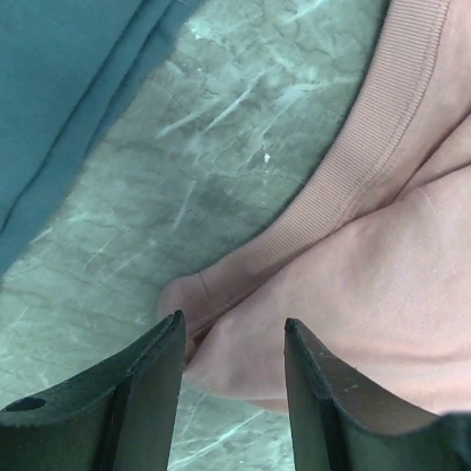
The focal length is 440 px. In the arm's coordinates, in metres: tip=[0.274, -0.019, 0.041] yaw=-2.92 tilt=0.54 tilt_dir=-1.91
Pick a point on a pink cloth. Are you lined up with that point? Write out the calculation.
Pink cloth: pixel (442, 251)
Going straight down, the gripper lands at: (216, 292)
Offset right in the image ≈ 0.088 m
Offset up in the image ≈ 0.015 m
Image right, in the arm's axes = (cos(yaw), sin(yaw)) = (cos(-2.92), sin(-2.92)) = (-0.976, -0.220)
Image up, in the arm's axes = (-sin(yaw), cos(yaw)) = (0.220, -0.976)
Move = offset right × image right + offset up × image up = 0.088 × (-0.976, -0.220) + 0.015 × (0.220, -0.976) = (-0.083, -0.034) m
Target = tip + move = (0.274, -0.019) + (-0.083, -0.034) = (0.191, -0.053) m
Distance to move = √((-0.083)² + (-0.034)²) = 0.090 m
Lined up (within 0.02 m)? 0.090 ≥ 0.02, so no
